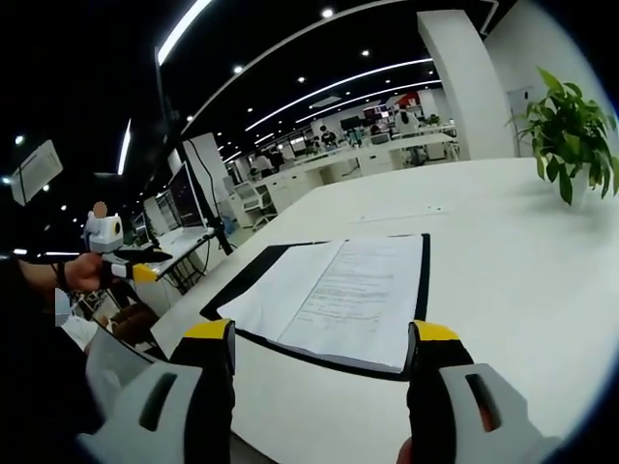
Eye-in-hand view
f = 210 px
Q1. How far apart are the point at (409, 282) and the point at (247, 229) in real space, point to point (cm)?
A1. About 383.1 centimetres.

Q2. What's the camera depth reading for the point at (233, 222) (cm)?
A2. About 416.1 centimetres.

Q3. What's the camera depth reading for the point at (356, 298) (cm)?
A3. About 31.1 centimetres.

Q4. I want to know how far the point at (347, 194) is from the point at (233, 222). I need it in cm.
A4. About 379.5 centimetres.

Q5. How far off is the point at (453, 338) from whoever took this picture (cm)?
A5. About 6.6 centimetres.

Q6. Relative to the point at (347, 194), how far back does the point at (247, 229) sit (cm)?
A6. About 291.5 centimetres.

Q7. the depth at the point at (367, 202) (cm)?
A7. About 71.9 centimetres.

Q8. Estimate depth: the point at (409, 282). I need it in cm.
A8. About 29.5 centimetres.

